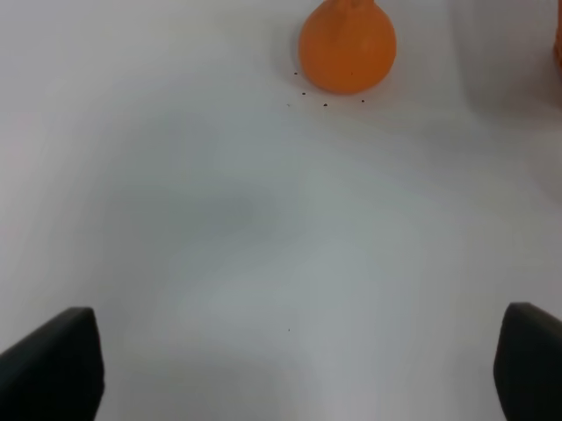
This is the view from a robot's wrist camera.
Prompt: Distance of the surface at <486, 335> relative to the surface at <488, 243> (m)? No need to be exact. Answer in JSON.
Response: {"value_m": 0.07}

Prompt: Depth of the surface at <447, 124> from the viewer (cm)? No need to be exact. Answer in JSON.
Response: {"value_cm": 44}

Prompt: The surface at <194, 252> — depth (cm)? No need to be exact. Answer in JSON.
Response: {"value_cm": 39}

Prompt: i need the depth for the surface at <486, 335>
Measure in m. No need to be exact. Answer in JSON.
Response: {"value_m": 0.34}

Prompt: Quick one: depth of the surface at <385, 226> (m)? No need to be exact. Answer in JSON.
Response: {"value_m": 0.39}

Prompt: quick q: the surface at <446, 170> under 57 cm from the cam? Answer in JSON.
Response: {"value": true}

